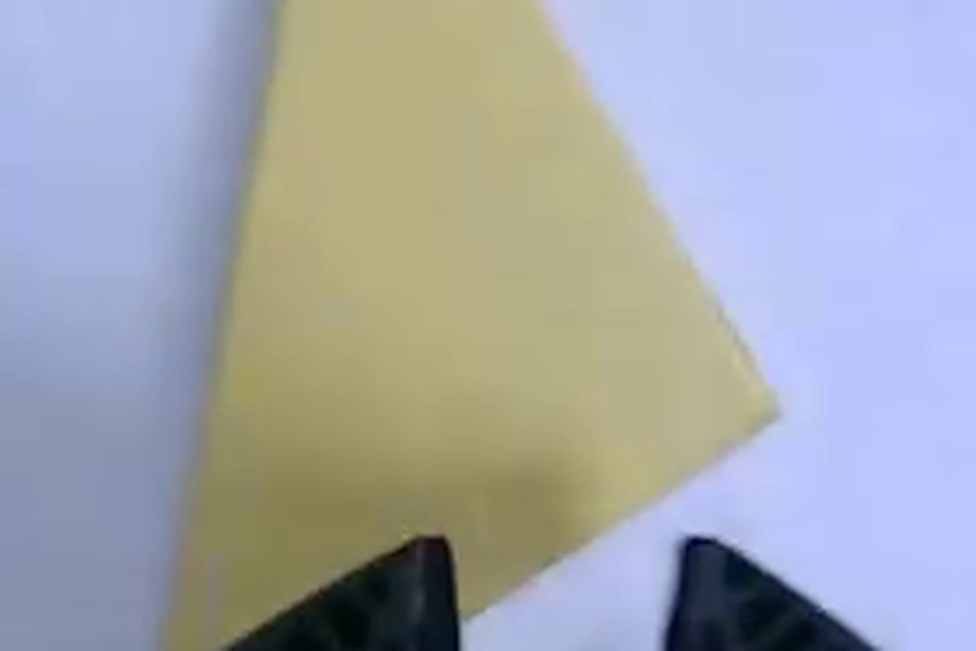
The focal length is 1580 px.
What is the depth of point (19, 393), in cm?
15.2
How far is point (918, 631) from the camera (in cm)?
17.3
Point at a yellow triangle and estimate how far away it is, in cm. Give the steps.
Pixel: (484, 351)
Edge pixels: (251, 189), (695, 270)
Span in the image = sqrt((695 - 251)^2 + (270 - 189)^2) = 451 px
True span ≈ 4.4 cm
Depth = focal length * true span / span in the image = 1580 * 4.4 / 451 = 15.4 cm
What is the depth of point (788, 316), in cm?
16.2
